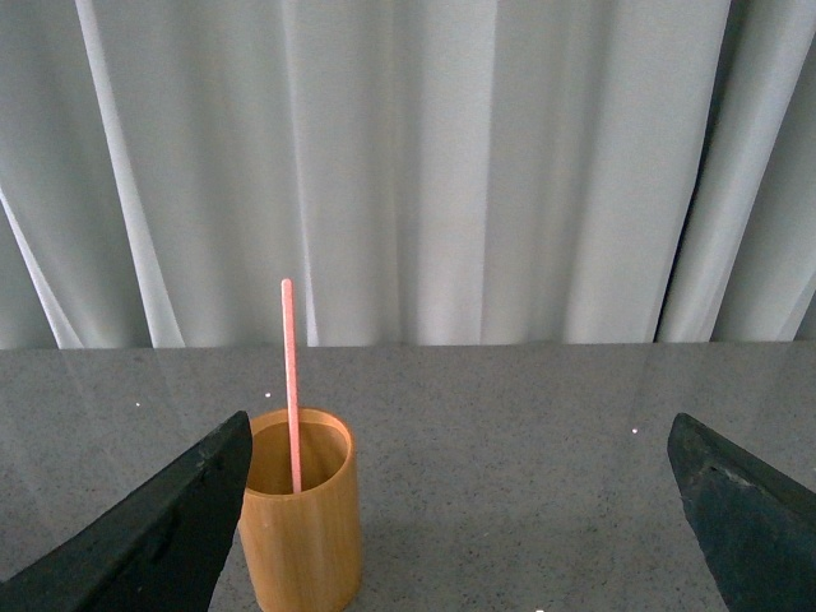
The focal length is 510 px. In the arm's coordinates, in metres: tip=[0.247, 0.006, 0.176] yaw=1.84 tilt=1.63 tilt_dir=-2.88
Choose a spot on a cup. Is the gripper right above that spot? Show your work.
Cup: at (301, 541)
Spot straight below the gripper: below the picture
Offset right in the picture ≈ -0.075 m
Offset up in the picture ≈ 0.127 m
Picture right, in the arm's axes = (cos(yaw), sin(yaw)) = (cos(1.84), sin(1.84)) = (-0.266, 0.964)
Picture up, in the arm's axes = (-sin(yaw), cos(yaw)) = (-0.964, -0.266)
Move = offset right × picture right + offset up × picture up = -0.075 × (-0.266, 0.964) + 0.127 × (-0.964, -0.266) = (-0.102, -0.106) m
Goal = tip + move = (0.247, 0.006) + (-0.102, -0.106) = (0.145, -0.100) m
Length of the move = √((-0.102)² + (-0.106)²) = 0.147 m
Lined up (within 0.02 m)? 0.147 ≥ 0.02, so no
